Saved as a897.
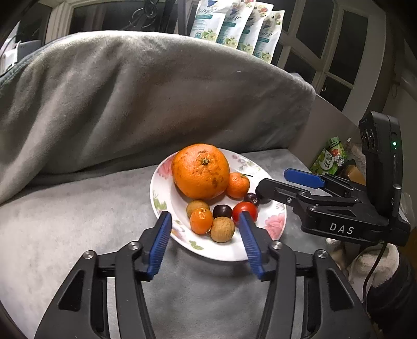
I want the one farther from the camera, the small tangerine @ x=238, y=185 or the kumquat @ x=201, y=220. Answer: The small tangerine
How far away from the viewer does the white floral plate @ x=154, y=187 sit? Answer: ~179 mm
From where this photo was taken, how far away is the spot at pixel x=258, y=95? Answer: ~250 mm
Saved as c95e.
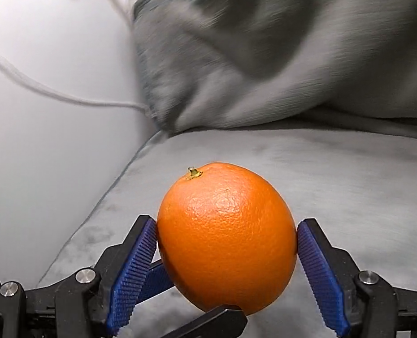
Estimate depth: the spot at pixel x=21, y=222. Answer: ~374 mm
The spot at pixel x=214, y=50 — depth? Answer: ~301 mm
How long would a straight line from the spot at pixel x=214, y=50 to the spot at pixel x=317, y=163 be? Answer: ~173 mm
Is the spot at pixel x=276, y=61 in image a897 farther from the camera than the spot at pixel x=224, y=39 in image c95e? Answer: Yes
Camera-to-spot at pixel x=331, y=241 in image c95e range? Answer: ~187 mm
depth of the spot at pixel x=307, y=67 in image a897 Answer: ~1137 mm
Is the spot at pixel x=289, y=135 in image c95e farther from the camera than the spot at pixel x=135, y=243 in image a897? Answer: Yes
